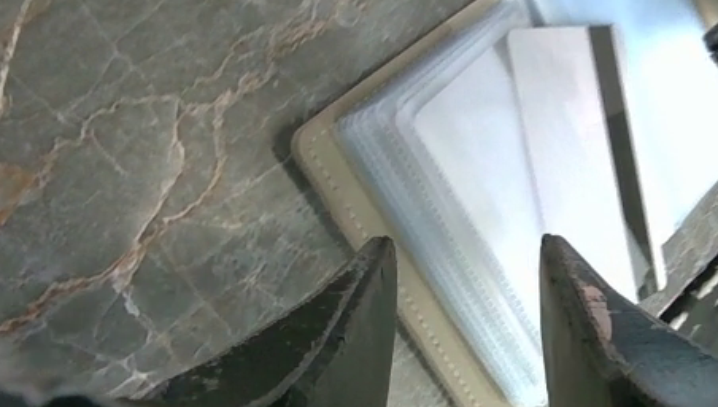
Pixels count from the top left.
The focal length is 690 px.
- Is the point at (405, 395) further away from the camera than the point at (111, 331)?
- Yep.
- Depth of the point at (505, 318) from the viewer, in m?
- 0.179 m.
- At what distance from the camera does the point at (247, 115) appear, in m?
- 0.162 m.
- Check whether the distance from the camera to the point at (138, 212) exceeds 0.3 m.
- Nope.
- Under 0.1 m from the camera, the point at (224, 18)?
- Nope.
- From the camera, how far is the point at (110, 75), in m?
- 0.149 m.
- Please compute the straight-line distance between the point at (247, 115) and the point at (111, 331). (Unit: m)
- 0.053 m.
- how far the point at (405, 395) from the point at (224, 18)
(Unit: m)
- 0.103 m.
